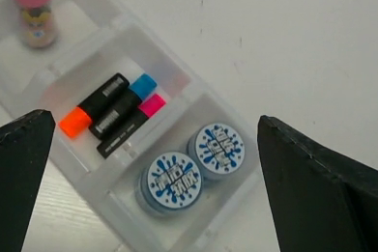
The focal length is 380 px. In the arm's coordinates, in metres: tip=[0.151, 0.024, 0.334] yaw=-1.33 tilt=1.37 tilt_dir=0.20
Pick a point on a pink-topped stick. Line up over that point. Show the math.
Pink-topped stick: pixel (33, 7)
Where the gripper would land: (99, 221)
Offset right in the image ≈ -0.100 m
Offset up in the image ≈ 0.209 m
Image right, in the arm's axes = (cos(yaw), sin(yaw)) = (cos(-1.33), sin(-1.33)) = (0.238, -0.971)
Image up, in the arm's axes = (-sin(yaw), cos(yaw)) = (0.971, 0.238)
Move = offset right * image right + offset up * image up = -0.100 * (0.238, -0.971) + 0.209 * (0.971, 0.238) = (0.179, 0.147) m
Goal = tip + move = (0.151, 0.024) + (0.179, 0.147) = (0.330, 0.171) m
Distance to move = sqrt(0.179^2 + 0.147^2) = 0.232 m
Lined up before moving (within 0.02 m)? 0.232 >= 0.02, so no
